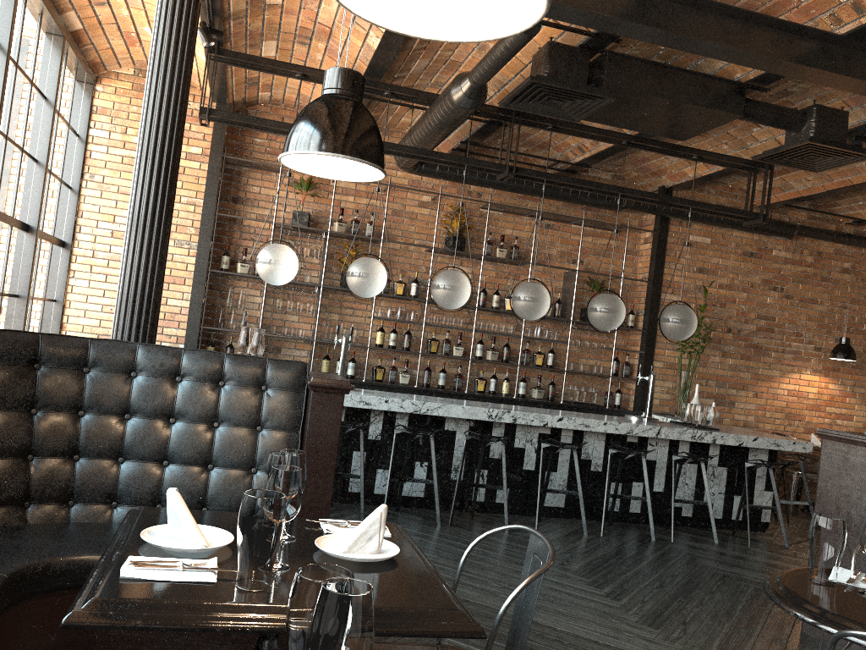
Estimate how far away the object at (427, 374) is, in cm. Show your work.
Opposite edges: (428, 361), (425, 387)
True size ~ 28.6 cm
Size in pixels = sqrt((428 - 425)**2 + (387 - 361)**2) = 26 px
Focal length ~ 750 px
Distance from the camera = focal length * true size / size in pixels = 750 * 28.6 / 26 = 825.0 cm
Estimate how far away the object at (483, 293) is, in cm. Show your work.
Opposite edges: (484, 283), (482, 308)
True size ~ 28.1 cm
Size in pixels = sqrt((484 - 482)**2 + (308 - 283)**2) = 25 px
Distance from the camera = focal length * true size / size in pixels = 750 * 28.1 / 25 = 843.0 cm
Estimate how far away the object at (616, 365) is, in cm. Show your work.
Opposite edges: (617, 350), (615, 377)
True size ~ 30.7 cm
Size in pixels = sqrt((617 - 615)**2 + (377 - 350)**2) = 27 px
Distance from the camera = focal length * true size / size in pixels = 750 * 30.7 / 27 = 852.8 cm
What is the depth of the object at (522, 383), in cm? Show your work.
Opposite edges: (523, 374), (522, 398)
True size ~ 27.6 cm
Size in pixels = sqrt((523 - 522)**2 + (398 - 374)**2) = 24 px
Distance from the camera = focal length * true size / size in pixels = 750 * 27.6 / 24 = 862.5 cm
